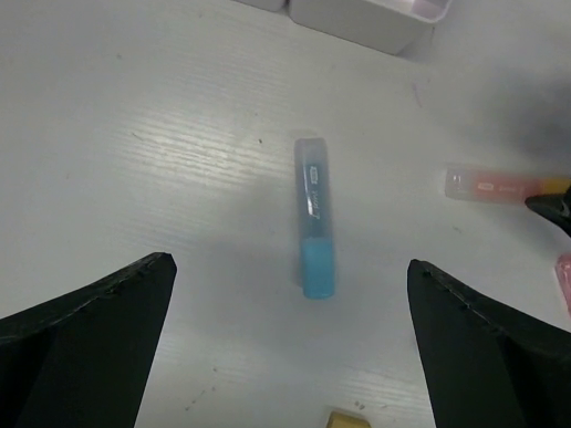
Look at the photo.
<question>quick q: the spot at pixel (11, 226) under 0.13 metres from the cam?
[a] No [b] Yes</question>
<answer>a</answer>
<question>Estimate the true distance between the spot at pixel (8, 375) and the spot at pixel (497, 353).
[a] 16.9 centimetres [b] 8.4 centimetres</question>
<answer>b</answer>
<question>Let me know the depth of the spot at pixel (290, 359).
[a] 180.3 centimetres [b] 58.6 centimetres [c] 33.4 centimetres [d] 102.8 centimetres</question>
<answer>c</answer>
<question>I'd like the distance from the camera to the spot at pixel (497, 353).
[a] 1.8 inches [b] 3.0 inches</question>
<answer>b</answer>
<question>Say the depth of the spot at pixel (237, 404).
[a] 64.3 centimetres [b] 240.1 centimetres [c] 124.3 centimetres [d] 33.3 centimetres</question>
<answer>d</answer>
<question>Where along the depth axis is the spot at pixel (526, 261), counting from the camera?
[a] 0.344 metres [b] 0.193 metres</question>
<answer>a</answer>
